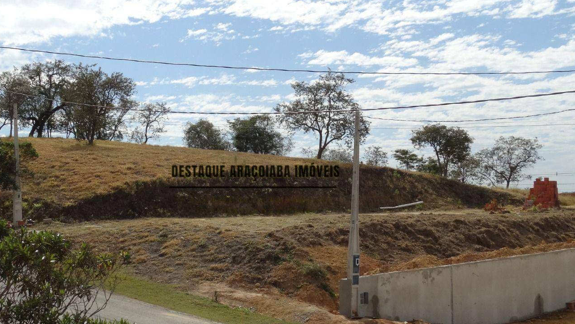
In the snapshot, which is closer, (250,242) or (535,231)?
(250,242)

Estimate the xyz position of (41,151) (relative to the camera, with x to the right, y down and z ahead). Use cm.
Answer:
(-1887, -83, 4468)

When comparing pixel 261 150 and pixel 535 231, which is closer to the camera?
pixel 535 231

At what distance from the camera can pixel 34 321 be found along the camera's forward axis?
6.67 meters

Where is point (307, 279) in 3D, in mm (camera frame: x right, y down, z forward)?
(643, 3919, 20201)

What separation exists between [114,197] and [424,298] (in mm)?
20627

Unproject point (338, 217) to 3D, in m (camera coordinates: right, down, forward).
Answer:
(2.42, 2.67, 29.07)

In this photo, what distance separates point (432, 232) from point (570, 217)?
522 inches

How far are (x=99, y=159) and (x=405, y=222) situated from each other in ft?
79.5

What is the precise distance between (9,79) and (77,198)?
1343 inches

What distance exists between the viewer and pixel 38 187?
35090 mm

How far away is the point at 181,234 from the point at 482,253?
535 inches

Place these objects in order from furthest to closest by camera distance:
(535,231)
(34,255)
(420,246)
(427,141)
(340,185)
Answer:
(427,141) → (340,185) → (535,231) → (420,246) → (34,255)

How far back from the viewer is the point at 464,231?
2974cm

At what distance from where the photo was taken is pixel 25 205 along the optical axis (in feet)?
91.8

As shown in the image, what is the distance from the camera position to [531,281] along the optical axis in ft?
78.3

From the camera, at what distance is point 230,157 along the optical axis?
51426 millimetres

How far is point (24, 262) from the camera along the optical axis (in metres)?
6.81

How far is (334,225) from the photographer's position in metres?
25.7

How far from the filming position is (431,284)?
19.8 metres

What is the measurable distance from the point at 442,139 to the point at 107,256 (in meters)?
67.8

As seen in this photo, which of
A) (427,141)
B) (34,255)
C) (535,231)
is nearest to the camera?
(34,255)

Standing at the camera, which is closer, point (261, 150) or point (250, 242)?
point (250, 242)
